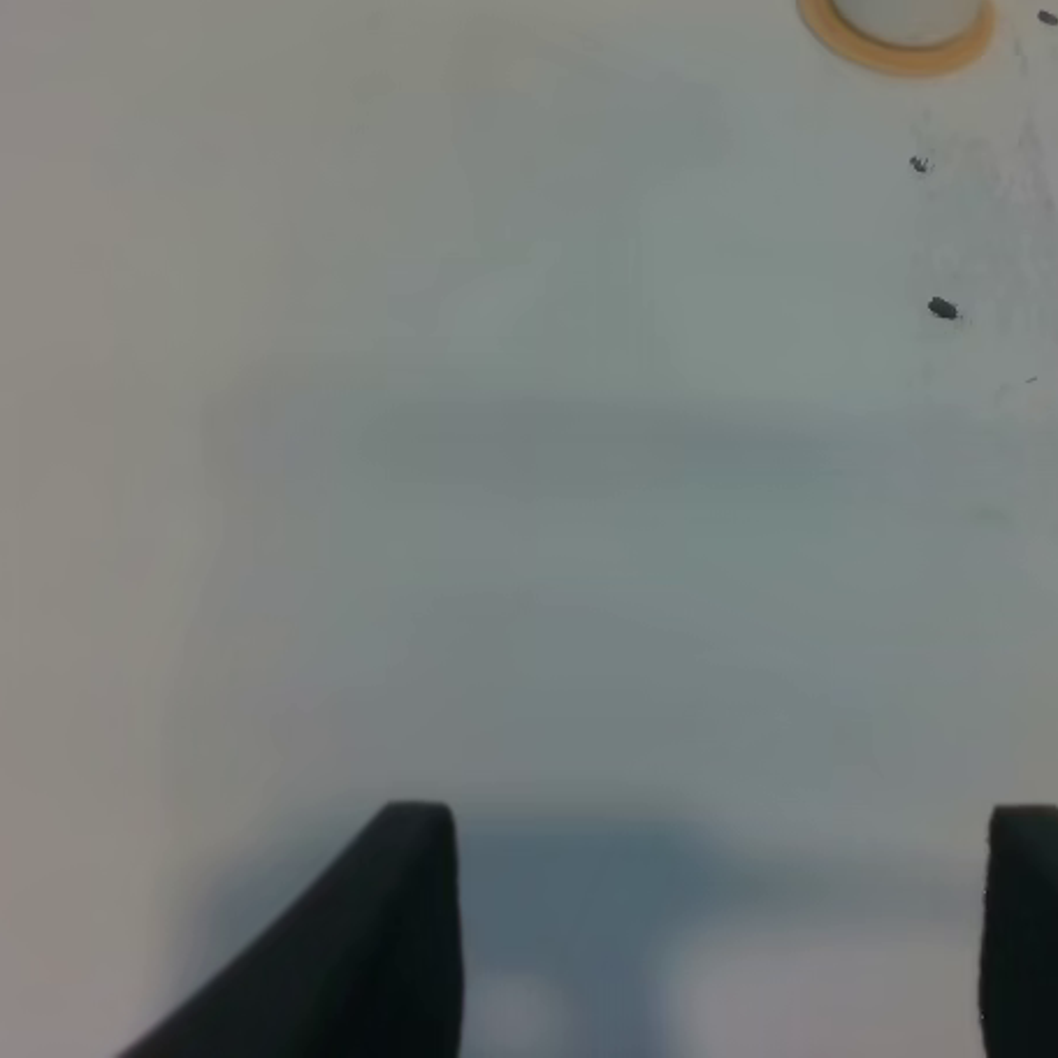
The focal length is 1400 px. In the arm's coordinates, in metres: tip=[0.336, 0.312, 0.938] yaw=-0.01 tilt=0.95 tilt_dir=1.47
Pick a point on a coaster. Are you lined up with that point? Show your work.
Coaster: pixel (954, 54)
Going straight down, the gripper lands: below the image
Error right in the image ≈ 0.112 m
Error up in the image ≈ 0.343 m
Image right, in the arm's axes = (cos(yaw), sin(yaw)) = (cos(-0.01), sin(-0.01)) = (1.000, -0.010)
Image up, in the arm's axes = (-sin(yaw), cos(yaw)) = (0.010, 1.000)
Move = error right · image right + error up · image up = 0.112 · (1.000, -0.010) + 0.343 · (0.010, 1.000) = (0.115, 0.342) m
New position = tip + move = (0.336, 0.312) + (0.115, 0.342) = (0.451, 0.654) m
Distance to move = √(0.115² + 0.342²) = 0.361 m
Lined up (within 0.02 m)? 0.361 ≥ 0.02, so no
